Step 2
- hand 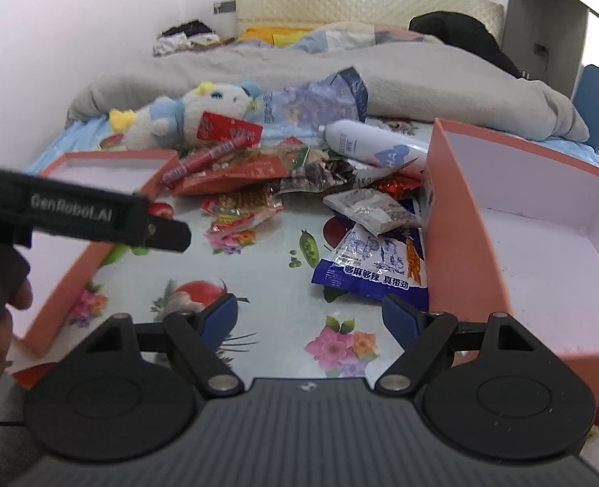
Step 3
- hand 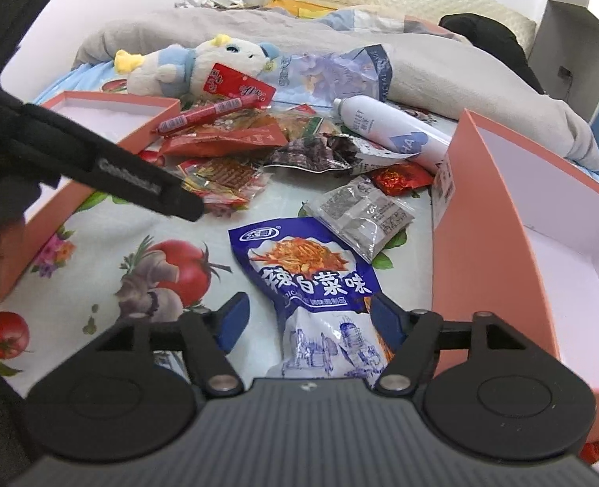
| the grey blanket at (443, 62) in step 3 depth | 57.4 cm |
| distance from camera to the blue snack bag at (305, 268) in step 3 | 21.7 cm |
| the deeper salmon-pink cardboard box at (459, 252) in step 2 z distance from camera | 18.8 cm |
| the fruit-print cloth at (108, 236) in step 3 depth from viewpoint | 22.2 cm |
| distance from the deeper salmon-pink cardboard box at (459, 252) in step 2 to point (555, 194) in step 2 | 29.0 cm |
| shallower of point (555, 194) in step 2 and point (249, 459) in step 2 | point (249, 459) in step 2 |
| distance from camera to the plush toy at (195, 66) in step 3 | 35.9 cm |
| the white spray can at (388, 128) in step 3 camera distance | 35.8 cm |
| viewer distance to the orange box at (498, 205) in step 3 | 14.8 cm |
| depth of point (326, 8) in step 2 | 139.2 cm |
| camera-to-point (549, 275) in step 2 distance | 26.3 cm |
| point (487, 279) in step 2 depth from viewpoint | 13.3 cm |
